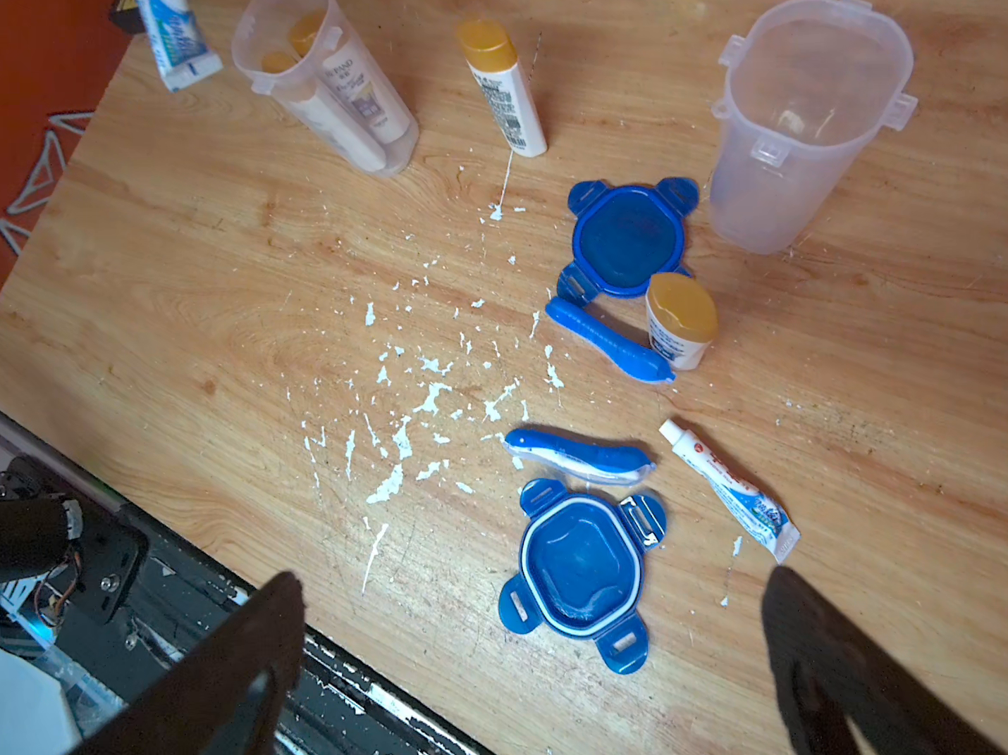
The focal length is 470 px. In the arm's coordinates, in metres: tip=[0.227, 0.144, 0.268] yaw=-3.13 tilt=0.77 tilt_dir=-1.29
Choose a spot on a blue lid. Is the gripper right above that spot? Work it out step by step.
Blue lid: at (627, 232)
Spot straight below the gripper: (626, 505)
Gap right in the picture: about 0.008 m
Gap up in the picture: about 0.191 m
Picture right, in the arm's axes = (cos(yaw), sin(yaw)) = (cos(-3.13), sin(-3.13)) = (-1.000, -0.012)
Picture up, in the arm's axes = (-sin(yaw), cos(yaw)) = (0.012, -1.000)
Move = gap right * picture right + gap up * picture up = 0.008 * (-1.000, -0.012) + 0.191 * (0.012, -1.000) = (-0.006, -0.191) m
New position = tip + move = (0.227, 0.144) + (-0.006, -0.191) = (0.221, -0.047) m
Length of the move = sqrt((-0.006)^2 + (-0.191)^2) = 0.191 m
Lined up (within 0.02 m)? 0.191 >= 0.02, so no
